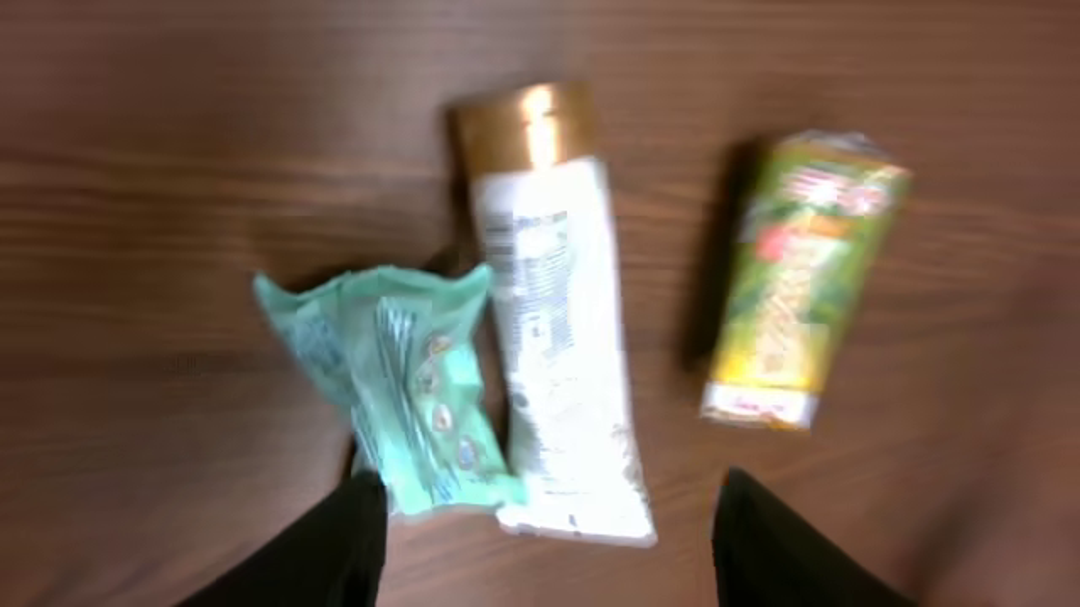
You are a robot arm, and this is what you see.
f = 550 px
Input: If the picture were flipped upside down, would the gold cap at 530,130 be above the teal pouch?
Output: no
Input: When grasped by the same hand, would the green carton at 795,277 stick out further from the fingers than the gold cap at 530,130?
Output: yes
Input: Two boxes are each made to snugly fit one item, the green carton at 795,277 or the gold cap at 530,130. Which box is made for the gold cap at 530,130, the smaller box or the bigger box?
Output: the smaller box
